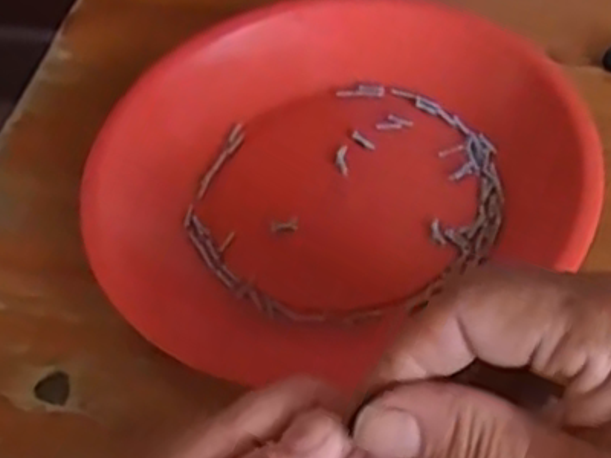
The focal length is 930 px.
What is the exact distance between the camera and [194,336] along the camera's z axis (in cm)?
33.9

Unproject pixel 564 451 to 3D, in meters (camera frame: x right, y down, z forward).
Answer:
(0.059, 0.051, 0.208)

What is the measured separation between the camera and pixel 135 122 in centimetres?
39.3

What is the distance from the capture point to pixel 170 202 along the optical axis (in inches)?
15.00

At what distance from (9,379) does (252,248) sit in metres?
0.10

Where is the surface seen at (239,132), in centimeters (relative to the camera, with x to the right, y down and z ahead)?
(-2.9, -4.2, 40.6)

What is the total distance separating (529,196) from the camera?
1.180 feet

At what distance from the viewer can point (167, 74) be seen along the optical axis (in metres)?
0.41

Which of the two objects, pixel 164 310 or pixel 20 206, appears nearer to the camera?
pixel 164 310

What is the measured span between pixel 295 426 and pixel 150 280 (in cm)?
12.4

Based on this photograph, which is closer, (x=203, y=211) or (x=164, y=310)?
(x=164, y=310)

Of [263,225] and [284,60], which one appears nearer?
[263,225]

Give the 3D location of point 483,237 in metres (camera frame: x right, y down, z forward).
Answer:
(0.069, 0.003, 0.357)

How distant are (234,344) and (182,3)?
0.20 meters

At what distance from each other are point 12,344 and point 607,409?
0.774ft

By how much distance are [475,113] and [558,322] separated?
19.5cm

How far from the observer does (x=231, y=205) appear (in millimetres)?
381

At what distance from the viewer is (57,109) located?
0.42m

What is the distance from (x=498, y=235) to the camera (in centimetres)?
35.7

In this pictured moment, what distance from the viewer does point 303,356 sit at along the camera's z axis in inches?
13.28

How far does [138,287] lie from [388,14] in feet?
0.53
